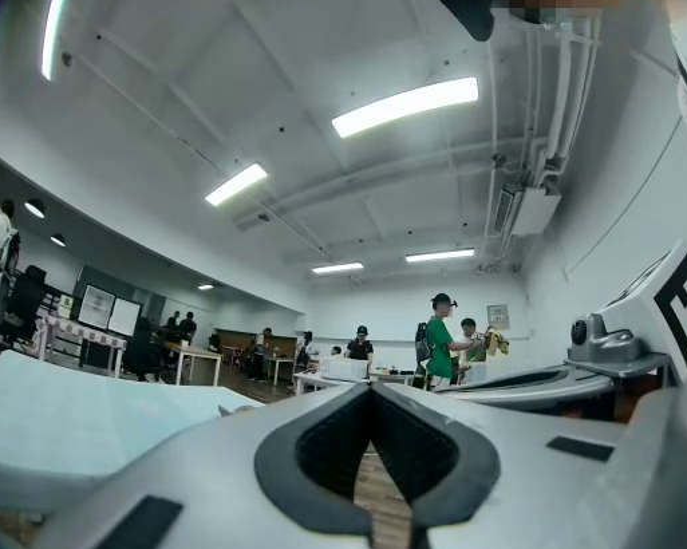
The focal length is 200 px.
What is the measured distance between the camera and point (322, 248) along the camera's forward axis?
4.658m

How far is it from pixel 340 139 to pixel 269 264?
344.6 cm

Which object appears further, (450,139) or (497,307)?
(497,307)

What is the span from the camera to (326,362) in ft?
7.187

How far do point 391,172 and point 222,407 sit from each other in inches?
117.10

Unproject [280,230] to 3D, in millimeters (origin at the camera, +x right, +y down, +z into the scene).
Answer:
(-1357, -940, 4275)

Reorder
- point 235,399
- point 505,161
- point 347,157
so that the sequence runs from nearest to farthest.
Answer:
1. point 235,399
2. point 505,161
3. point 347,157

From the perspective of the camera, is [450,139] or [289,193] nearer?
[450,139]

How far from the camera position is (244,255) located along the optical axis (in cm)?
429.5

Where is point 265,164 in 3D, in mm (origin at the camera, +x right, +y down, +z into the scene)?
(-1196, -1679, 2828)

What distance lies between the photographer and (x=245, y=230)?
4.099 metres

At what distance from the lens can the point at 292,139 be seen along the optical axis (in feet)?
7.997

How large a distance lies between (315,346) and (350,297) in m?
1.625

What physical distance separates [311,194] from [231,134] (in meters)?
1.511

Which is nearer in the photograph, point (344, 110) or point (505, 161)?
point (505, 161)

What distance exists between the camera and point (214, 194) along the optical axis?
241.3cm

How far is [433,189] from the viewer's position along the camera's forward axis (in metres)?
2.740

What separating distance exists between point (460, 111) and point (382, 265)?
3.491m

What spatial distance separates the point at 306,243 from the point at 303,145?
2355 mm

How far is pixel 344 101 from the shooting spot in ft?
6.228

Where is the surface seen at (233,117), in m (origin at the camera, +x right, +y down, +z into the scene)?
(-1.465, -2.054, 2.148)

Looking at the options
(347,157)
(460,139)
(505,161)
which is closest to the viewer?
(505,161)

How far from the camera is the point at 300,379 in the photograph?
2.277m
